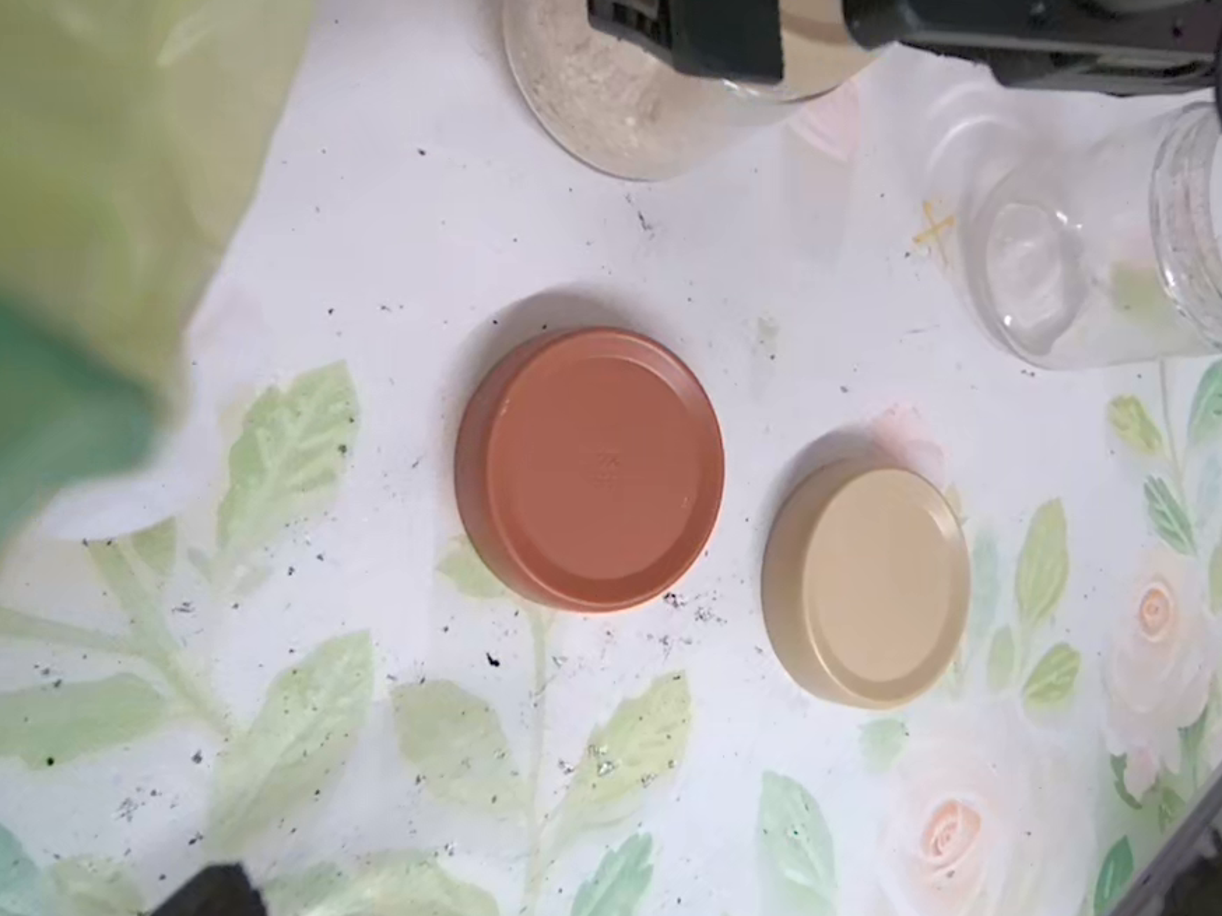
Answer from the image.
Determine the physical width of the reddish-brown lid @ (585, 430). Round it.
8 centimetres
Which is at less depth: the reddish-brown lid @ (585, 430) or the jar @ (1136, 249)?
the reddish-brown lid
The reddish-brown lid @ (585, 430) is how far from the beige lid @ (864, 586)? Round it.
12 centimetres
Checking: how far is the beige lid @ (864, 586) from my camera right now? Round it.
33 centimetres
